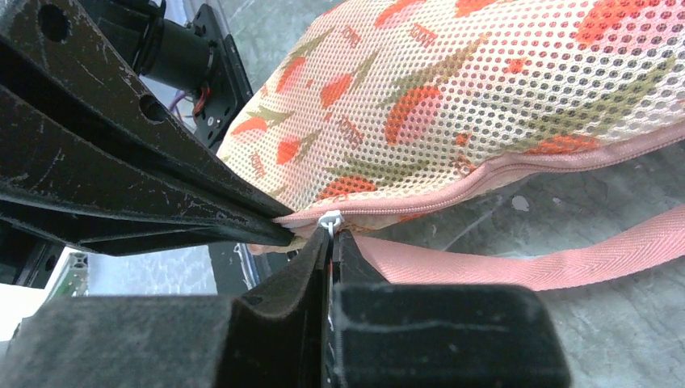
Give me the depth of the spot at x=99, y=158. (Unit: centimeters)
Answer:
9.3
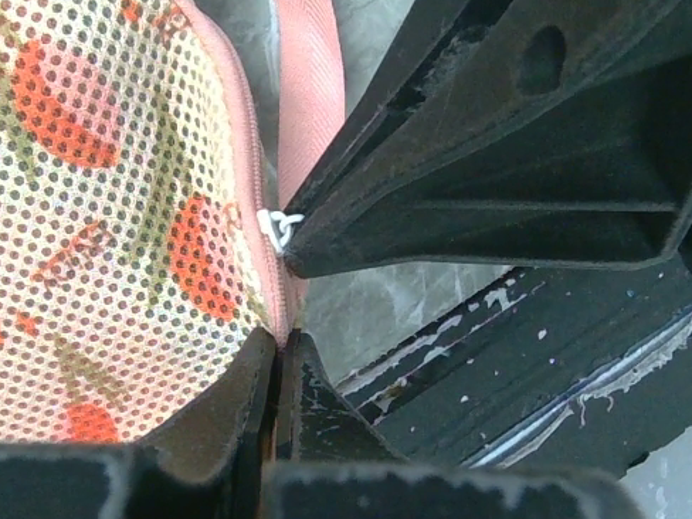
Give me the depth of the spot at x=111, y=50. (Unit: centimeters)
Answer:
13.5
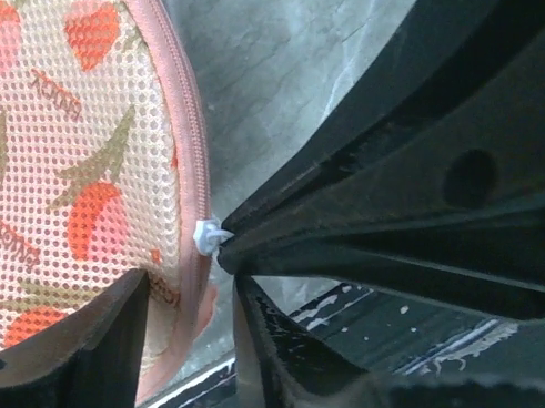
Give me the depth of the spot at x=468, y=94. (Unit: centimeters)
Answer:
7.7
